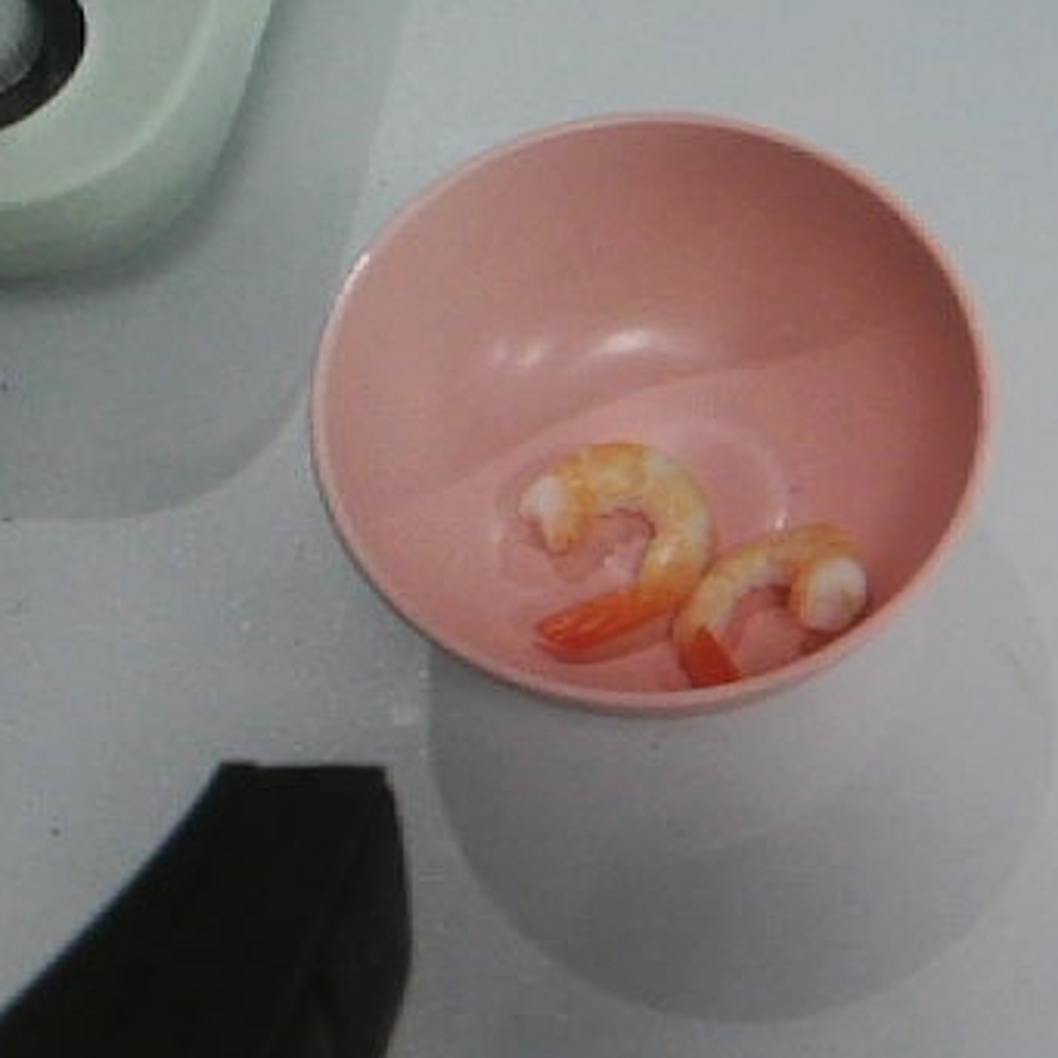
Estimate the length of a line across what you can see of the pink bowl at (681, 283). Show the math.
Real size: about 13.3 cm
Opposite edges: (314, 414), (988, 414)
Size in pixels = 988 - 314 = 674 px
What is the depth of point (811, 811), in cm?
32.6
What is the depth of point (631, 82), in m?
0.41
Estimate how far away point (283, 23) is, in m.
0.41
